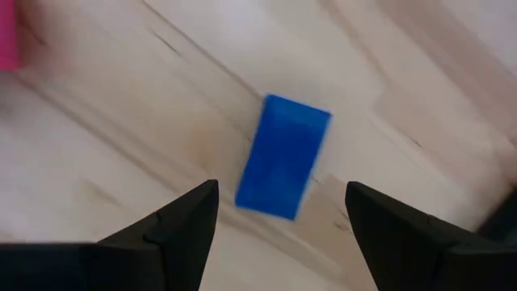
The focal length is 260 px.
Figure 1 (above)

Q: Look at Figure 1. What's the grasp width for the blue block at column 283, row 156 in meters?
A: 0.033
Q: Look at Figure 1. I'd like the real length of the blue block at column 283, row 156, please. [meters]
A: 0.061
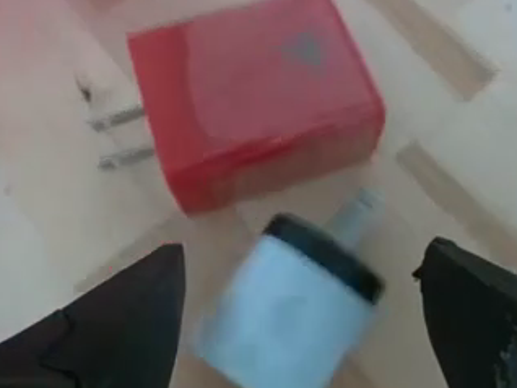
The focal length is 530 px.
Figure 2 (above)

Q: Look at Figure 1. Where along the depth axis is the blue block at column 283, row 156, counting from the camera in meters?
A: 0.134
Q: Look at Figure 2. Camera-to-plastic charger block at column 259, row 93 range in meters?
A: 0.128
